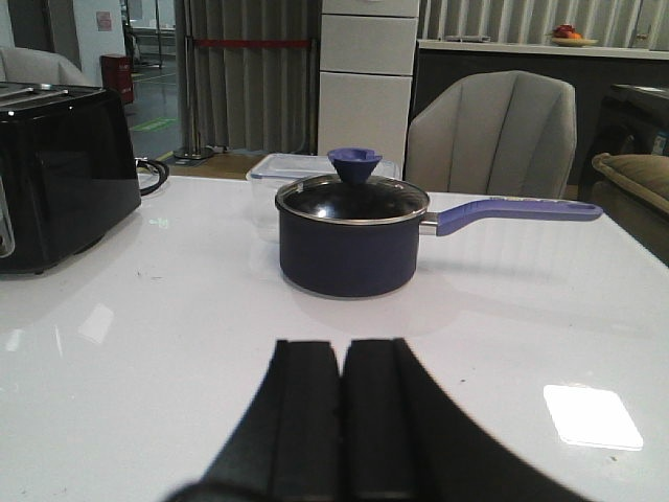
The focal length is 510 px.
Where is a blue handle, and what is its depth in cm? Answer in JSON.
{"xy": [512, 209], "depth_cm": 54.5}
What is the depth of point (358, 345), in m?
0.115
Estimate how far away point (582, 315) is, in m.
0.539
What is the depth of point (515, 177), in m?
1.519
